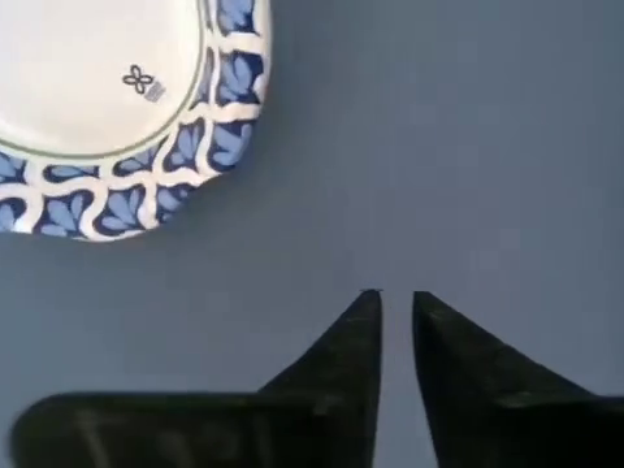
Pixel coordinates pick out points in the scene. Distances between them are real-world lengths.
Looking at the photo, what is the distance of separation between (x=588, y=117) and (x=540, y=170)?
0.115 ft

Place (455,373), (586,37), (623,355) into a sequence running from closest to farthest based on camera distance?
1. (455,373)
2. (586,37)
3. (623,355)

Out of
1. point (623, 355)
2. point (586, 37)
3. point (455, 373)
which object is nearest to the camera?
point (455, 373)

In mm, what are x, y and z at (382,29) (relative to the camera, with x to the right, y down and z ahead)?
(35, -99, 201)

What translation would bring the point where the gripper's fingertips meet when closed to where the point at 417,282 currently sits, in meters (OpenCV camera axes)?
(0.040, 0.009, 0.129)

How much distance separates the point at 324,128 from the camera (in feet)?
0.714

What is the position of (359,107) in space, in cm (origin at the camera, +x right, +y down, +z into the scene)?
(2.5, -6.4, 21.3)

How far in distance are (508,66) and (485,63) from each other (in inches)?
0.47

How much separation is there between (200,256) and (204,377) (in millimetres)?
80

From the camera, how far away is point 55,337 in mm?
269

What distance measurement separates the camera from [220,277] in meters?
0.247

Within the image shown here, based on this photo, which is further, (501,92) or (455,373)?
(501,92)

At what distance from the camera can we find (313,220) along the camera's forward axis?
0.762 feet

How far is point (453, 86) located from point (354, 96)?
0.050 metres

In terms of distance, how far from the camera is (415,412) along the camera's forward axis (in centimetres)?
26.1

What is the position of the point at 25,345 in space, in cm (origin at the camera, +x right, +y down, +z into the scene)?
(-17.3, 6.8, 27.2)

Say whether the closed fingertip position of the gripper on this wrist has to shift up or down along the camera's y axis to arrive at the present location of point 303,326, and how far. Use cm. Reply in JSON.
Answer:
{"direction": "down", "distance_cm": 3.6}

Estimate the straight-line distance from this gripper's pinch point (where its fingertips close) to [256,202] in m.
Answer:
0.140

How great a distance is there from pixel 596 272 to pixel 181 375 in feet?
0.837

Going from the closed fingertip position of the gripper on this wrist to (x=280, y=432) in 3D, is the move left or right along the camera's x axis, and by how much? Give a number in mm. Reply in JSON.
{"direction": "left", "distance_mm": 24}

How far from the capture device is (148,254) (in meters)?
0.248

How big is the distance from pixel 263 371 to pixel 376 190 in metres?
0.131

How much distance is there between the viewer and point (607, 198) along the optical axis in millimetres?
213

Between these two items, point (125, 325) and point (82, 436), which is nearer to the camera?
point (82, 436)

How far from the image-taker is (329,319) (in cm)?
24.8

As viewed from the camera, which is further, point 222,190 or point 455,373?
point 222,190

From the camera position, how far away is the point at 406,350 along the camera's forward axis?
9.82 inches
